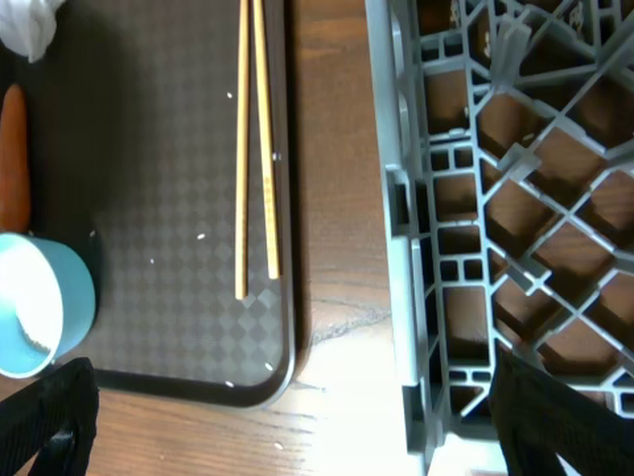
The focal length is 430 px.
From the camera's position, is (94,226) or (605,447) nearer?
(605,447)

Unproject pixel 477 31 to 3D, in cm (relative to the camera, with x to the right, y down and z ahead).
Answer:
(9.6, -12.4, 26.0)

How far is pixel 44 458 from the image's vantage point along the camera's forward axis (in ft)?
0.266

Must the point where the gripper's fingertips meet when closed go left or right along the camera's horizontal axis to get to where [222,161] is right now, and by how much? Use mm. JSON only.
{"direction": "left", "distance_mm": 68}

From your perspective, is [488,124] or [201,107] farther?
[201,107]

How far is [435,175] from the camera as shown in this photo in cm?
26.5

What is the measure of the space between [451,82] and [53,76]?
346 mm

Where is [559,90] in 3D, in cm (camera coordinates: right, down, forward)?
(13.7, -8.4, 24.7)

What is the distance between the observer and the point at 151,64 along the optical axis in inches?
13.49

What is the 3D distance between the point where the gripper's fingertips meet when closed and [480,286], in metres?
0.190

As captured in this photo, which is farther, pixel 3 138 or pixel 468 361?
pixel 3 138

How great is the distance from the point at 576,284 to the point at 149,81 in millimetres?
339

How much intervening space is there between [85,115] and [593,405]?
0.409 m

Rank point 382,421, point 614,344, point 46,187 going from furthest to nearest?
1. point 46,187
2. point 382,421
3. point 614,344

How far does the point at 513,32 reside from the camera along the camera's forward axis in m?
0.177

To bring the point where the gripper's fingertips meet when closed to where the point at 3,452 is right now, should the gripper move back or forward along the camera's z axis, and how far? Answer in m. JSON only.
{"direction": "back", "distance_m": 0.029}

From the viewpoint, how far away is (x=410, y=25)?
25.3 centimetres

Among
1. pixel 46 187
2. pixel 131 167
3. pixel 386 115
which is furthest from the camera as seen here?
pixel 46 187

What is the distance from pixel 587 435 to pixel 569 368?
220mm

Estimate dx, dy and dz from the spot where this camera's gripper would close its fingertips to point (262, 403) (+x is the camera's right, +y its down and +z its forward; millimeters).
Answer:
(-35, 86, 216)

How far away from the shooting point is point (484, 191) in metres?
0.262

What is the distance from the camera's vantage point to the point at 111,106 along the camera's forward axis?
1.171ft

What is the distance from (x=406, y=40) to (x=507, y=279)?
0.151 metres

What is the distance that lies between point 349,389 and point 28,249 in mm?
281

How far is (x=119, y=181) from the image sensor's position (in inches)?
14.02

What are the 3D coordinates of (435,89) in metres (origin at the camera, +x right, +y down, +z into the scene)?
(0.075, -0.094, 0.274)

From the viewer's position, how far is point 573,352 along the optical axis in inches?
10.08
